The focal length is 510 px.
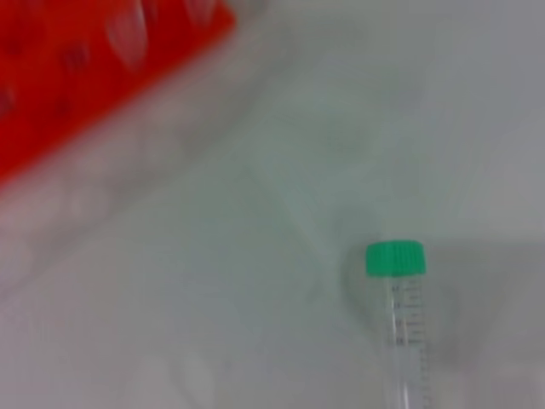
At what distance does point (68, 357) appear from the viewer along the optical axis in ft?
0.646

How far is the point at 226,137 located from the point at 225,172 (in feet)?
0.057

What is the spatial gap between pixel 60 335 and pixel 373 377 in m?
0.123

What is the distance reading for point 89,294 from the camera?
0.674 feet

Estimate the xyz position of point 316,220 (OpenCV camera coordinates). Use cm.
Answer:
(1.7, 0.6, 22.8)

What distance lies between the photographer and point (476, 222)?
0.238 m

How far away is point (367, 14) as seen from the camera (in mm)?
269

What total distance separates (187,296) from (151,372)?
0.031 m

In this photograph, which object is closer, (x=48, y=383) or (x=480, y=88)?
(x=48, y=383)

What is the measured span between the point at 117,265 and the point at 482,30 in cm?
21.9

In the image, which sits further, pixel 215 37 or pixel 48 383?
pixel 215 37

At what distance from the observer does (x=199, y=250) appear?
0.217m

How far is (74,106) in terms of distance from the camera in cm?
22.2

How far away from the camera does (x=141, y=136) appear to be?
0.760 ft

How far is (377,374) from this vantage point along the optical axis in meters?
0.209

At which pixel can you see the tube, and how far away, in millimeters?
[402, 328], 216 millimeters

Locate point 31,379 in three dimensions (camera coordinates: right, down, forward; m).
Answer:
(-0.091, 0.064, 0.193)
